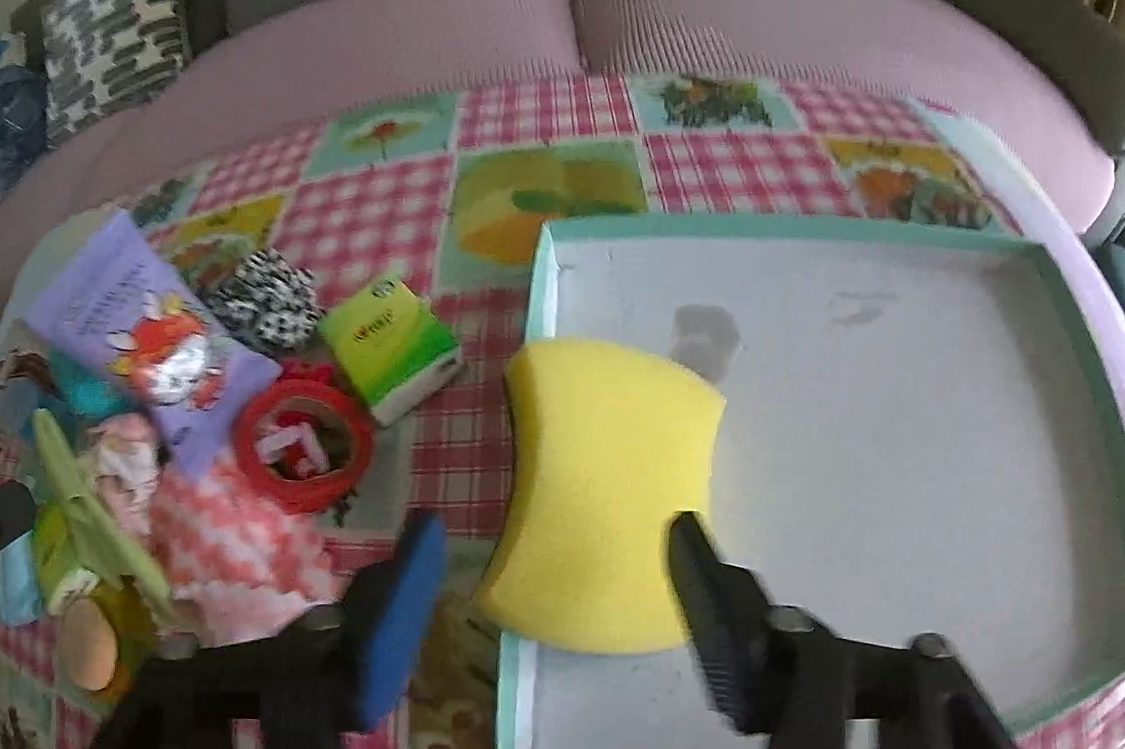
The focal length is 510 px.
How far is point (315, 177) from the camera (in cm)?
32.4
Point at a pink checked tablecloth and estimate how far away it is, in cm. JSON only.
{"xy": [391, 215], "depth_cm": 28.9}
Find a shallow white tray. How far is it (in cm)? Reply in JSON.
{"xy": [916, 431], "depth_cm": 17.9}
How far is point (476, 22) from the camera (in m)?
0.46
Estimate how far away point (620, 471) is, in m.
0.15
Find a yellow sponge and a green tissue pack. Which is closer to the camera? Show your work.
Yellow sponge: at (608, 490), depth ≈ 14.4 cm
Green tissue pack: at (391, 348), depth ≈ 20.9 cm
Comparison: 14.4 < 20.9
Closer to the camera: yellow sponge
